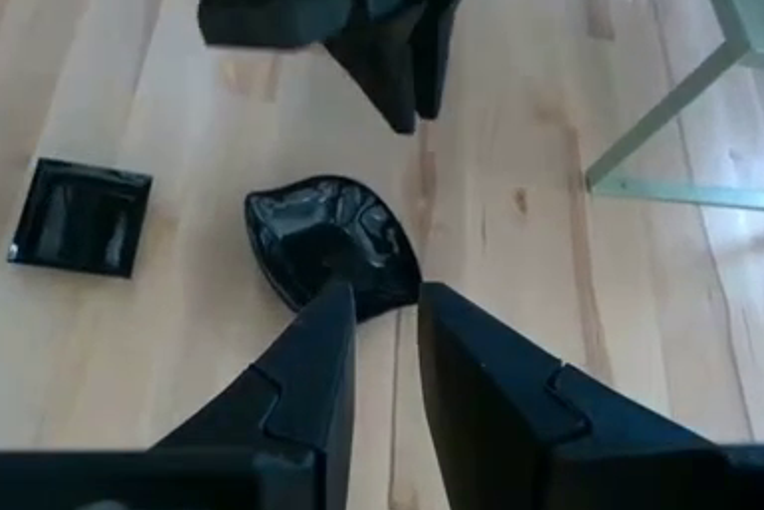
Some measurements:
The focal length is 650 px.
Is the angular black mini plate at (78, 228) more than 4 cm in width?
Yes
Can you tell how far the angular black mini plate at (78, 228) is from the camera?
~34.7 cm
